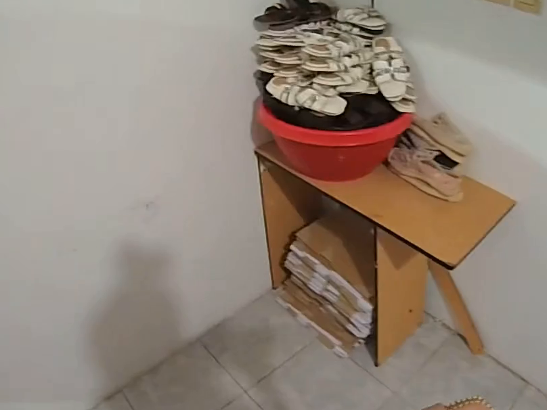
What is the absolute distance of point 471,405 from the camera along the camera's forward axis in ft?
1.195

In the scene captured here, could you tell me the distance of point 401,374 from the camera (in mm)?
1419

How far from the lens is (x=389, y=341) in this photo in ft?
4.722

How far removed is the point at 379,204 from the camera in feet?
3.743

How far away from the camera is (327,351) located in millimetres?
1540

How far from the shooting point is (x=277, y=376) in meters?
1.502

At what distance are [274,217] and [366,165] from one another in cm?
49.8

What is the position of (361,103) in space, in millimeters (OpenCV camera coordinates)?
(234, -274, 1086)

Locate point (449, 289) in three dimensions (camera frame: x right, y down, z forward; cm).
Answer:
(66.3, 31.5, 145.5)

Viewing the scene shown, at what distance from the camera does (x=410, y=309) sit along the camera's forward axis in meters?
1.437

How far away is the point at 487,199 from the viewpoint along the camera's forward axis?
1094 millimetres

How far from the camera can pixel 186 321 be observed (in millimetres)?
1556

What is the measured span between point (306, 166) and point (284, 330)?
753mm

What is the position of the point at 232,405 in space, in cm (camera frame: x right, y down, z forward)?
(-16.3, 74.0, 142.0)

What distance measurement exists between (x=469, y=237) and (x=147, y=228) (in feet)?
3.213
